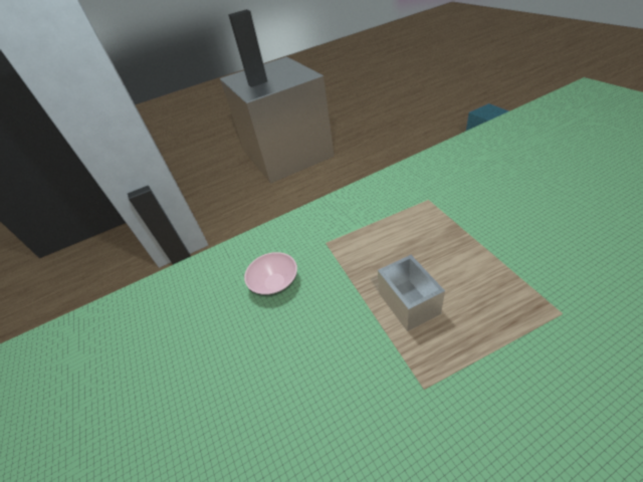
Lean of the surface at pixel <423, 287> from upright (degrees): 1°
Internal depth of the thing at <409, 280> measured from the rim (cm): 6 centimeters
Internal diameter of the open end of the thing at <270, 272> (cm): 10 centimeters
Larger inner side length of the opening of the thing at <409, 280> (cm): 8 centimeters
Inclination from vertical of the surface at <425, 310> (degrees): 0°
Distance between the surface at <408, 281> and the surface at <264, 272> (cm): 28 centimeters
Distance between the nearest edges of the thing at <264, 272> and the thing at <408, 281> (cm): 15 centimeters
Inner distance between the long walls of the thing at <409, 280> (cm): 5 centimeters
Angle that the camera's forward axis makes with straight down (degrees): 46°
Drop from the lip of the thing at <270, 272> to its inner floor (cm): 3 centimeters
